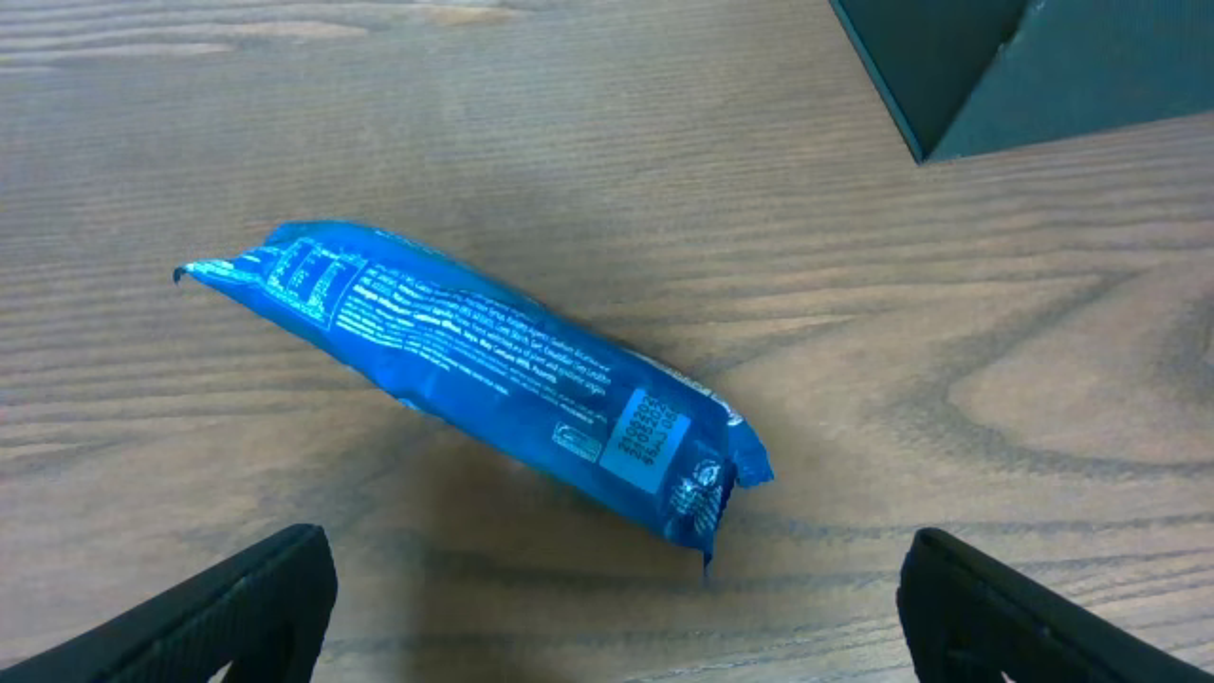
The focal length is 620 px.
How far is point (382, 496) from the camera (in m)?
0.195
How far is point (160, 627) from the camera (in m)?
0.064
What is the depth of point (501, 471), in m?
0.198
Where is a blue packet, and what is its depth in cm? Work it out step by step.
Position in the image: (458, 344)
Edges: (263, 244), (731, 487)
Size in the image = √((731 − 263)² + (487 − 244)²) = 527 px
Real size ≈ 15.5 cm
Distance from the camera = focal length × real size ÷ size in the image = 620 × 15.5 ÷ 527 = 18.2 cm
